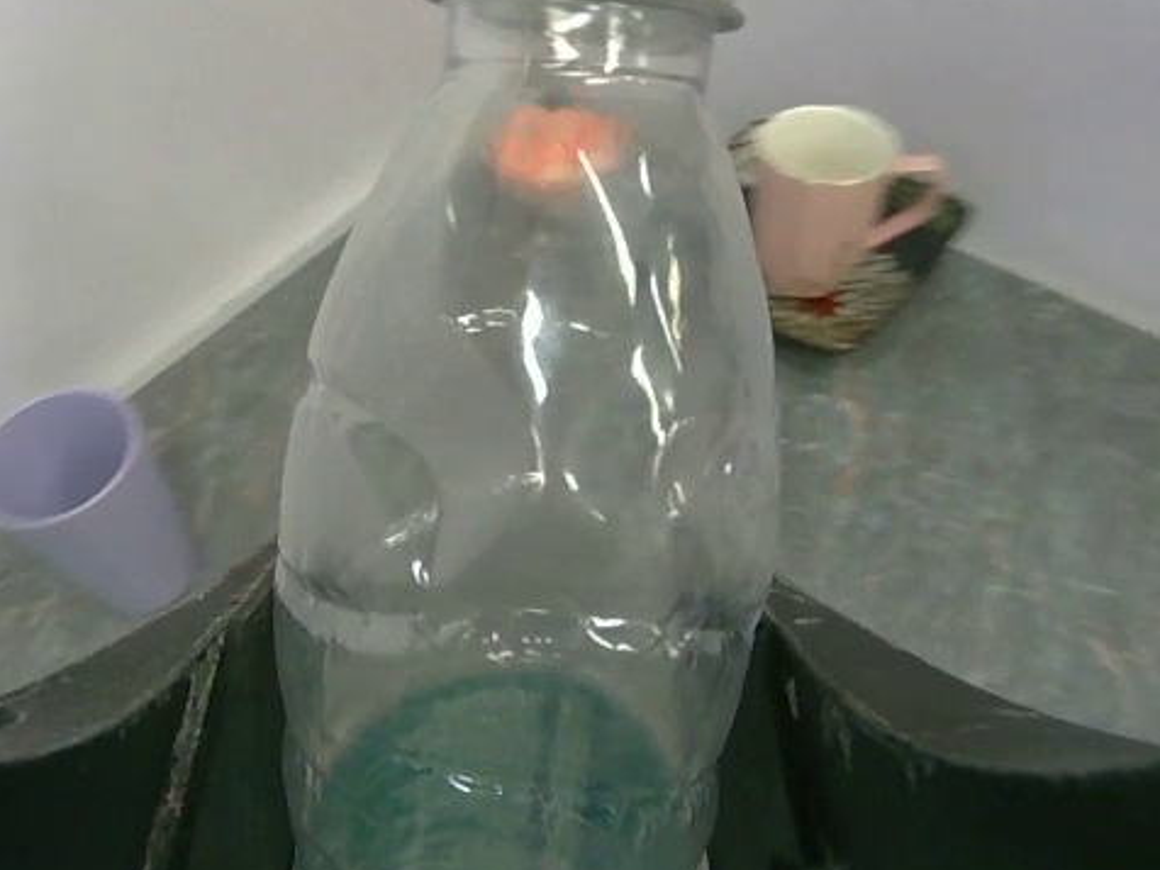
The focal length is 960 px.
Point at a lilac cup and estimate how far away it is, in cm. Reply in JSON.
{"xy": [67, 476], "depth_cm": 54.2}
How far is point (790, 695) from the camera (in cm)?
8.9
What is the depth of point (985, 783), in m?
0.053
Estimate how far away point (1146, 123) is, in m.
0.605
